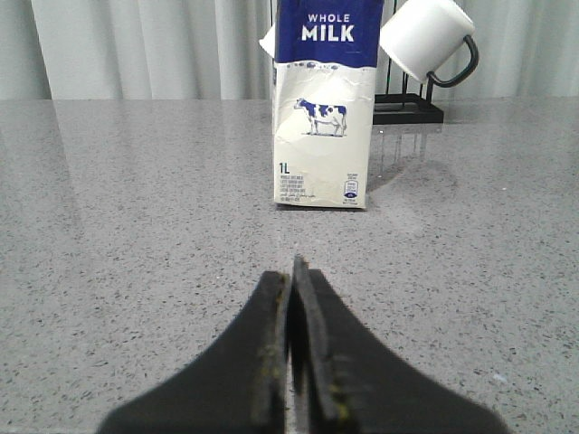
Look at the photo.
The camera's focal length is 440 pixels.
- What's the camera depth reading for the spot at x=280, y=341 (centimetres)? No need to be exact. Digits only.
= 8
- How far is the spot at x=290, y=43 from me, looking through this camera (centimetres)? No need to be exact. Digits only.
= 31
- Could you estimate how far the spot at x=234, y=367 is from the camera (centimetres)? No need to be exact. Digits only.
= 7
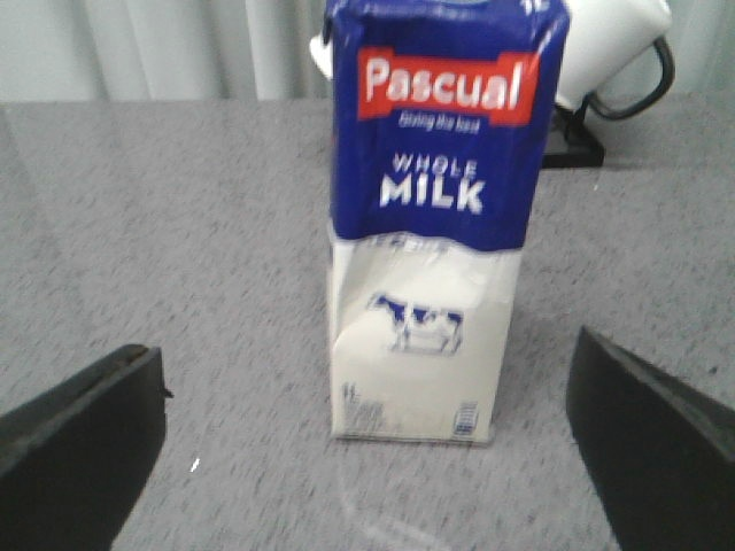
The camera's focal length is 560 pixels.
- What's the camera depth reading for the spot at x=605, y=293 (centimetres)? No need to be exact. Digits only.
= 35
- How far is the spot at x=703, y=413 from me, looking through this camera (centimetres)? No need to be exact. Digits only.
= 8
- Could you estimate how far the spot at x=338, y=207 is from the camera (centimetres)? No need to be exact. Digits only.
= 20
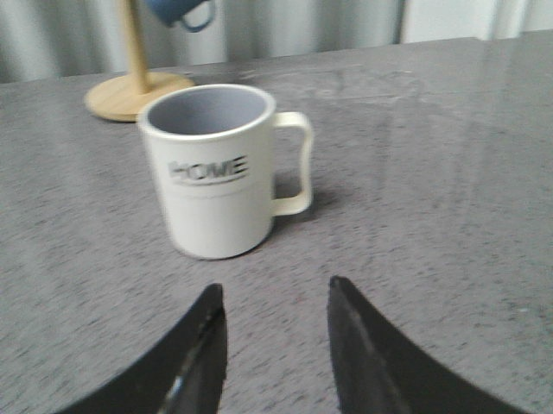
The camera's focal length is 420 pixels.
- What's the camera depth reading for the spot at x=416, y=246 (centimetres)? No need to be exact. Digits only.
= 28
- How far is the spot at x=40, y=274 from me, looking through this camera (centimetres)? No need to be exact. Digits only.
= 28
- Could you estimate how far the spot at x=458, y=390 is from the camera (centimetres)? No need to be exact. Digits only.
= 6
